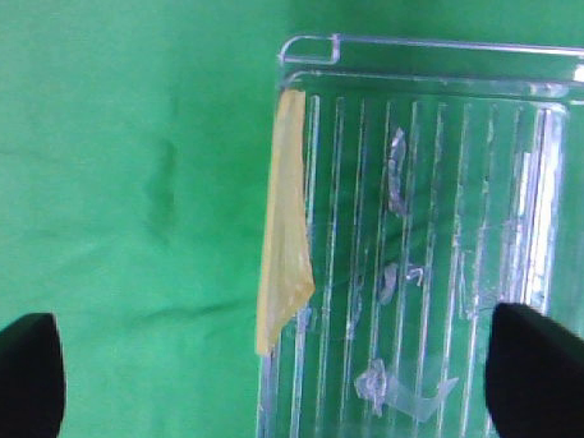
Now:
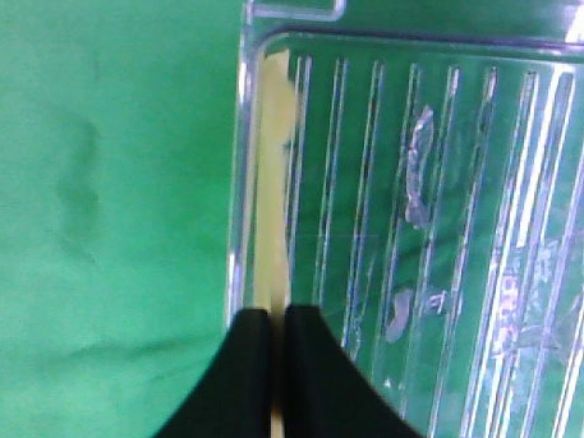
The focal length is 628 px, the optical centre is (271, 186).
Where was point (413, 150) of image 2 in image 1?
[392, 159]
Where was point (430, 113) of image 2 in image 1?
[401, 133]
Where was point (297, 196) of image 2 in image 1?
[312, 194]
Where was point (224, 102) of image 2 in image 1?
[263, 129]
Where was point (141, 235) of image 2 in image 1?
[202, 223]
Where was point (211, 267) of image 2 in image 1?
[252, 247]
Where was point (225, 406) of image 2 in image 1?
on the gripper
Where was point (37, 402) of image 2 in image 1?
[122, 354]
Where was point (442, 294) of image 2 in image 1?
[420, 268]
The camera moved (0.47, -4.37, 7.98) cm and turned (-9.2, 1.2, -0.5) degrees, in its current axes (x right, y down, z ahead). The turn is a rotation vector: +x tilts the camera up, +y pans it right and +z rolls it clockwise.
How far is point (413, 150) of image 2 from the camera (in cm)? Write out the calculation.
Same point in image 1: (392, 159)
Lens distortion: small
Corrected for the turn = (392, 159) rotated by (9.2, -1.2, 0.5) degrees = (381, 58)
Parallax in y = 58 - 150 = -92 px
Pixels from centre = 58 - 186 = -128 px
Depth = (focal length * move down - pixels from centre * move ahead) / parallax = (628 * (-4.37) - (-128) * 7.98) / (-92) = (-2744.36 - (-1021.44)) / (-92) = -1722.92 / (-92) = 18.7 cm
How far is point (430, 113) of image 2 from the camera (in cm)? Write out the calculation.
Same point in image 1: (401, 133)
Lens distortion: small
Corrected for the turn = (401, 133) rotated by (9.2, -1.2, 0.5) degrees = (392, 31)
Parallax in y = 31 - 113 = -82 px
Pixels from centre = 31 - 186 = -155 px
Depth = (focal length * move down - pixels from centre * move ahead) / parallax = (628 * (-4.37) - (-155) * 7.98) / (-82) = (-2744.36 - (-1236.9)) / (-82) = -1507.46 / (-82) = 18.4 cm
